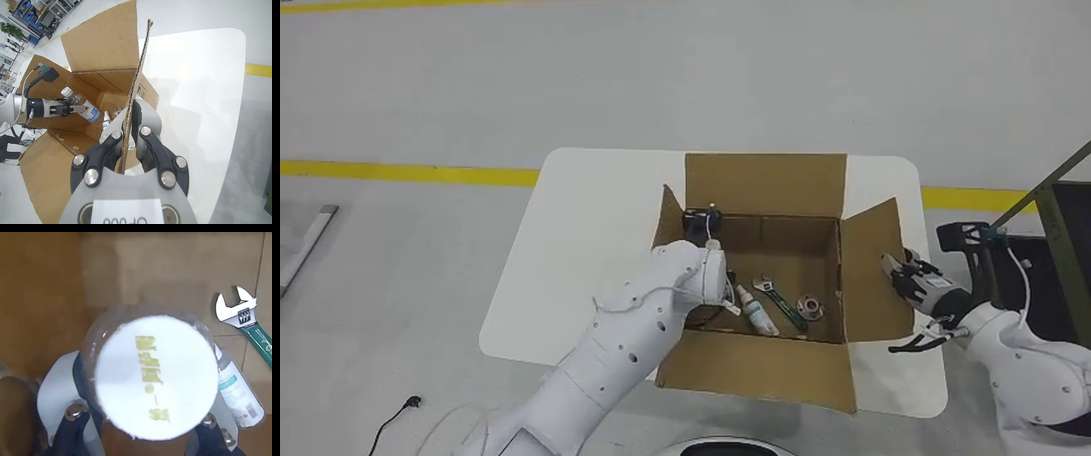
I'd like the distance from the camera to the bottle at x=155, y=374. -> 68 millimeters
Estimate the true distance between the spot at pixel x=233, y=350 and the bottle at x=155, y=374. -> 199 millimeters
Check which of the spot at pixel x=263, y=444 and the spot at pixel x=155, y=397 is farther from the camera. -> the spot at pixel x=263, y=444
